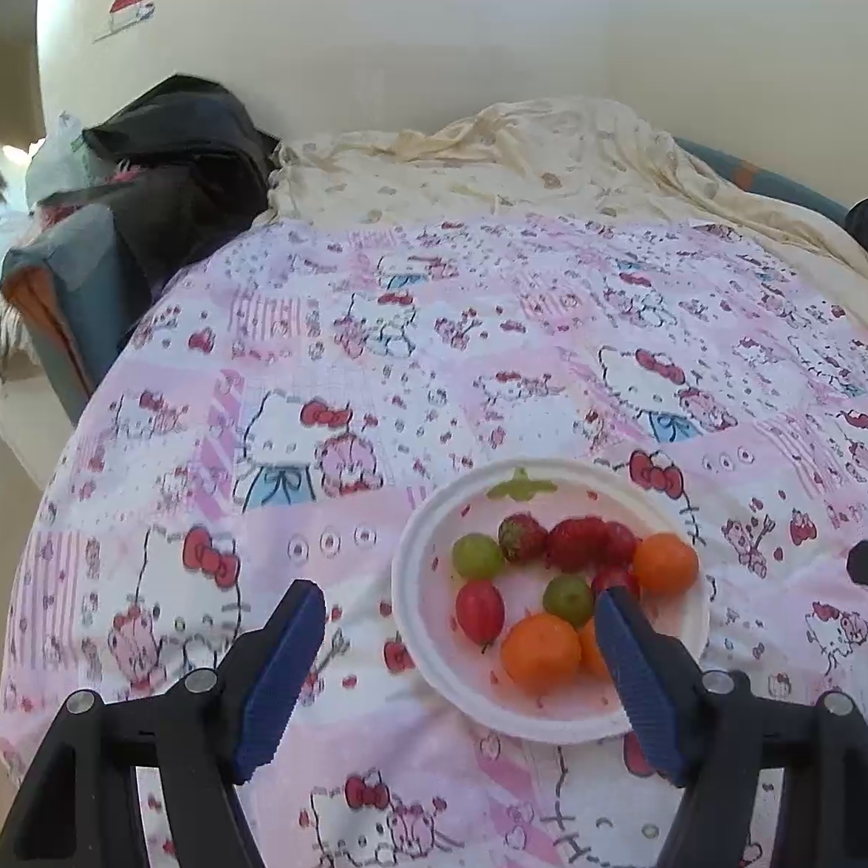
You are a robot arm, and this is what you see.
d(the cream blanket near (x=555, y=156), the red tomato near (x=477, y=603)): 131cm
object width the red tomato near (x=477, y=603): 3cm
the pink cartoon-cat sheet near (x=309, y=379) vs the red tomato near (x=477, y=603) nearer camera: The red tomato
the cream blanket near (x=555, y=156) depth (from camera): 107cm
